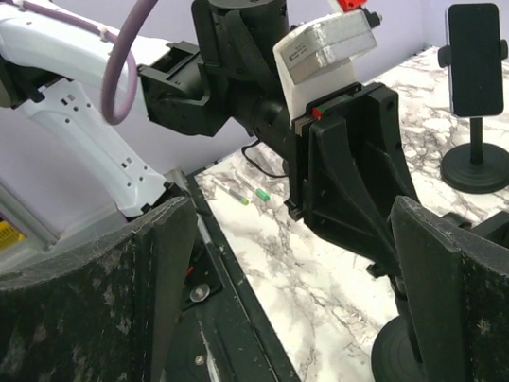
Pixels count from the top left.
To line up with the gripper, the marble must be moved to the left in this image.
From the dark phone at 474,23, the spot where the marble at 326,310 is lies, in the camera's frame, 18.7 centimeters to the left, 37.3 centimeters down and 1.7 centimeters forward.
